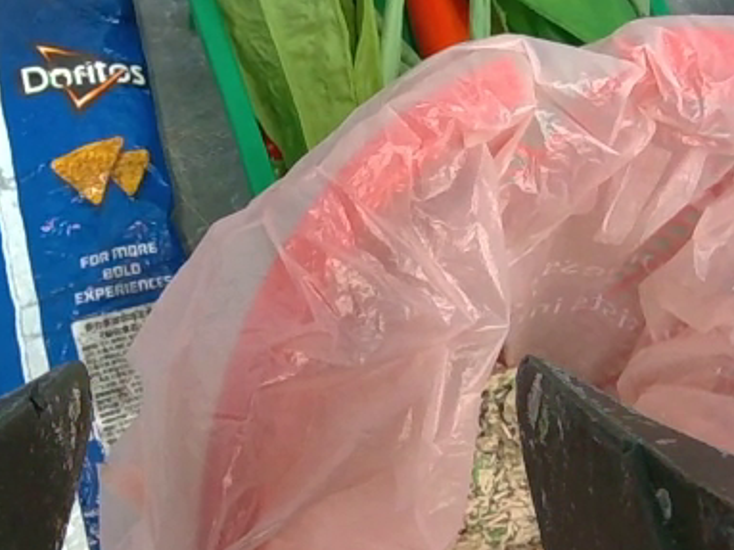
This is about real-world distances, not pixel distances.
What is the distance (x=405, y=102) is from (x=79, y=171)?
21.8 cm

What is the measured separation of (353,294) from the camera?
0.161m

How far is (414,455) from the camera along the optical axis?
0.571ft

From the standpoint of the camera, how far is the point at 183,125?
39.7cm

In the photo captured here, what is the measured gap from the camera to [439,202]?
17.6cm

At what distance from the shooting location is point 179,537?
140 millimetres

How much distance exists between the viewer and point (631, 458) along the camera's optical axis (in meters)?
0.099

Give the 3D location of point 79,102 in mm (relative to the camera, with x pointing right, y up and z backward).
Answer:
(-137, 82, -350)

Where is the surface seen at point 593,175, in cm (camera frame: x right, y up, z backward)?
(6.0, 2.7, -20.6)

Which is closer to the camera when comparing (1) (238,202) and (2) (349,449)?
(2) (349,449)

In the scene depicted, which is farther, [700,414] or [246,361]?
[700,414]

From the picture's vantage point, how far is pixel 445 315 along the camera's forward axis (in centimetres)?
17.5

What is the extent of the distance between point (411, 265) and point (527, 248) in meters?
0.081

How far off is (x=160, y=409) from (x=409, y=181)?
75mm

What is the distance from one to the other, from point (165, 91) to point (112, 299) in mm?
133

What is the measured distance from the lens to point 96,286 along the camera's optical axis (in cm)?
32.7

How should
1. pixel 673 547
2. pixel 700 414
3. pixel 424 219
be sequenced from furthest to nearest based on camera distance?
1. pixel 700 414
2. pixel 424 219
3. pixel 673 547

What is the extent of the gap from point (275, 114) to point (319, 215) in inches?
8.42

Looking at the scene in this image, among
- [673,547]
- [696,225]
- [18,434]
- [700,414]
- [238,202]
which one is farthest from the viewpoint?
[238,202]

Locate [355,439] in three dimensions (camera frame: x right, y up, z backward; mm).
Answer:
(-3, -34, -156)

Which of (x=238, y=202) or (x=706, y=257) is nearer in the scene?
(x=706, y=257)

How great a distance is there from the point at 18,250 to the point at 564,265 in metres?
0.233

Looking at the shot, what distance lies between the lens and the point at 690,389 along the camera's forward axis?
0.290 m
